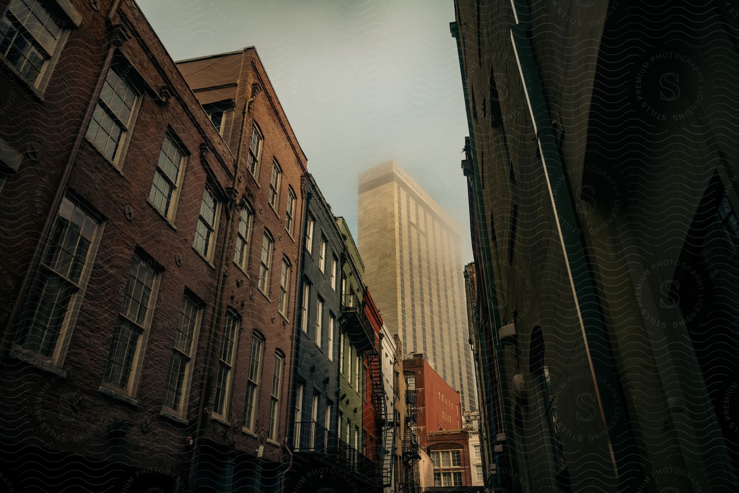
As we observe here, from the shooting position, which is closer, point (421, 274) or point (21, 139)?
point (21, 139)

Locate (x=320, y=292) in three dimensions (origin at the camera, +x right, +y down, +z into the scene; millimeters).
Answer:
(-1973, 1833, 19297)

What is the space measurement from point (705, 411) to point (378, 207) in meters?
44.1

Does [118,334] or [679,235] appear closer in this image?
[679,235]

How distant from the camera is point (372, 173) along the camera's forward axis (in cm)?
2077

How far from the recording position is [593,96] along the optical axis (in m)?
3.29

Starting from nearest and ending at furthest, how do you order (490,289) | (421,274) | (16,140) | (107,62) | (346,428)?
(16,140)
(107,62)
(490,289)
(346,428)
(421,274)

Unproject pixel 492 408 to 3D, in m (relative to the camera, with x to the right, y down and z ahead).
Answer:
(4.81, 6.30, 18.70)

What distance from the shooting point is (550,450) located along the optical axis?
740 centimetres

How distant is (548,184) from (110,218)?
278 inches

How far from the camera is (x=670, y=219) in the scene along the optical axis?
304 cm

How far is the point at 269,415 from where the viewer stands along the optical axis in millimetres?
13547

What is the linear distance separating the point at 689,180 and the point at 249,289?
11689mm

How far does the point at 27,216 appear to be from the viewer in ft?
20.8

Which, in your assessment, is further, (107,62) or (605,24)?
(107,62)

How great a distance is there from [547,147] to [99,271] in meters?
6.92

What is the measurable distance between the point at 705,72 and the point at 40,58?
26.1ft

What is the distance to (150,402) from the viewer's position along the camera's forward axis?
28.8 feet

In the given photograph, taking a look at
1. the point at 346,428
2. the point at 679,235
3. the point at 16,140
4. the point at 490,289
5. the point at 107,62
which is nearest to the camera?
the point at 679,235

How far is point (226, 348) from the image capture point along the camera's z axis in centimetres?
1182

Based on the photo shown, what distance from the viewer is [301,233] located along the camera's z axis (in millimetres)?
17812

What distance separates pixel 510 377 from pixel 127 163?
9449 millimetres

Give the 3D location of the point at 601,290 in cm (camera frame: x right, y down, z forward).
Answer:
(176, 33, 364)
